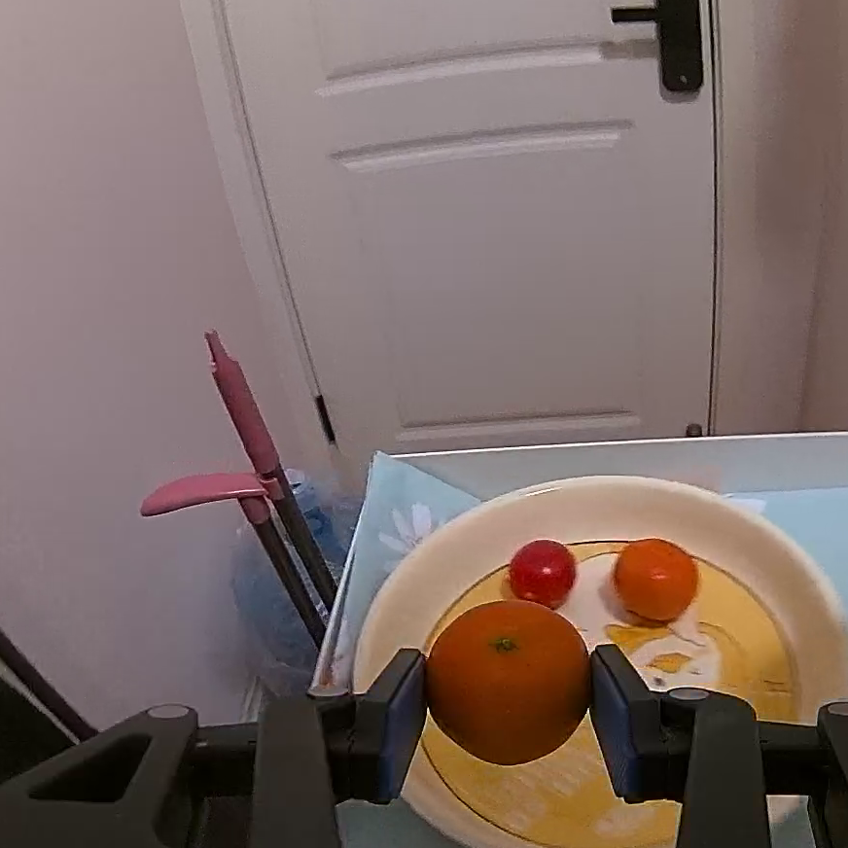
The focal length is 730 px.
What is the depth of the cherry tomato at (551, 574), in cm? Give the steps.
Physical span ≈ 3.0 cm
Opposite edges: (509, 562), (574, 581)
Span in pixels = √((574 − 509)² + (581 − 562)²) = 68 px
Distance = focal length × physical span ÷ span in pixels = 730 × 3.0 ÷ 68 = 32.2 cm
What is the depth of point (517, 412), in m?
1.411
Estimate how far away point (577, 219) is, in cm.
114.4
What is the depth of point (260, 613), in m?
0.945
